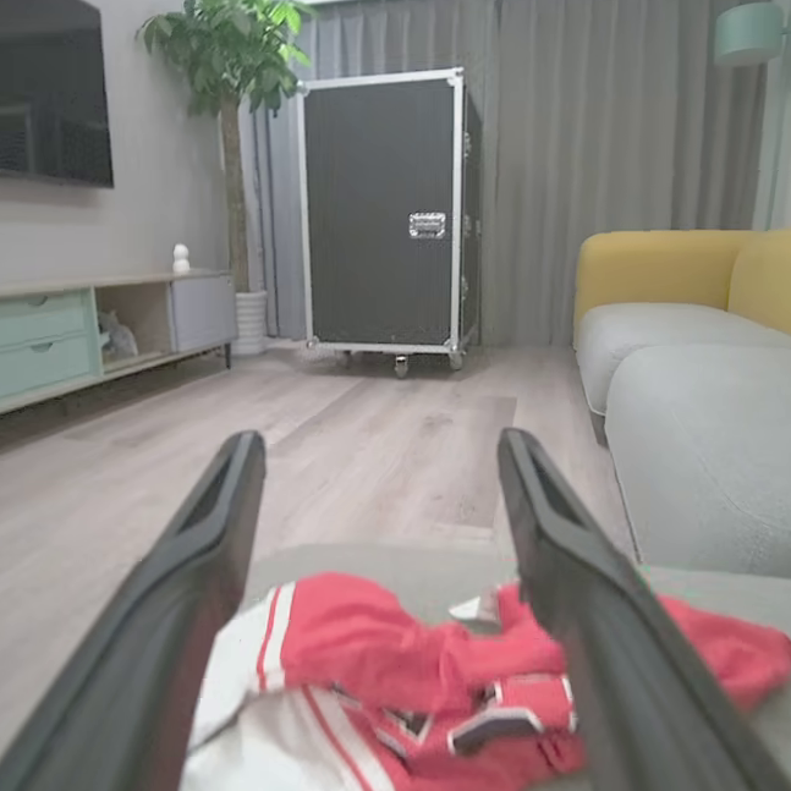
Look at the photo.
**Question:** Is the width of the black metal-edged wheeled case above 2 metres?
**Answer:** no

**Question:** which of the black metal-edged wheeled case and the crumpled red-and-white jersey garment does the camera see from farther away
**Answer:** the black metal-edged wheeled case

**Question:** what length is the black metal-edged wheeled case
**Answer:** 1.17 metres

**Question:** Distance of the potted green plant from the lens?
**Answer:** 2.84 metres

